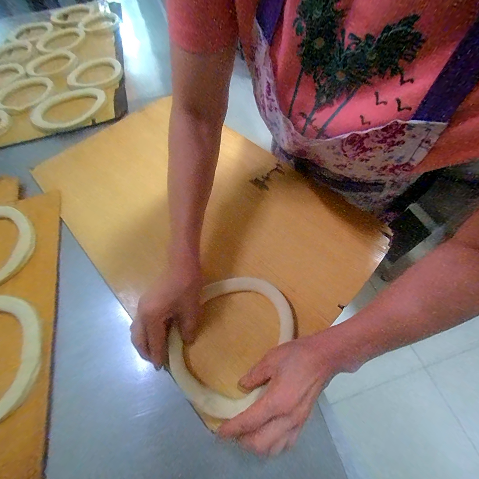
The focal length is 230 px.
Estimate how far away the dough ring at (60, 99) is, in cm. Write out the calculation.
Edge pixels: (30, 121), (105, 98)
Actual size ≈ 21.4 cm
Size in pixels = √((105 − 30)² + (121 − 98)²) = 78 px
Distance = focal length × actual size / size in pixels = 230 × 21.4 / 78 = 63.1 cm
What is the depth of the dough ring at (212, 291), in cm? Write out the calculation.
Edge pixels: (275, 287), (186, 398)
Actual size ≈ 20.0 cm
Size in pixels = √((275 − 186)² + (398 − 287)²) = 142 px
Distance = focal length × actual size / size in pixels = 230 × 20.0 / 142 = 32.4 cm
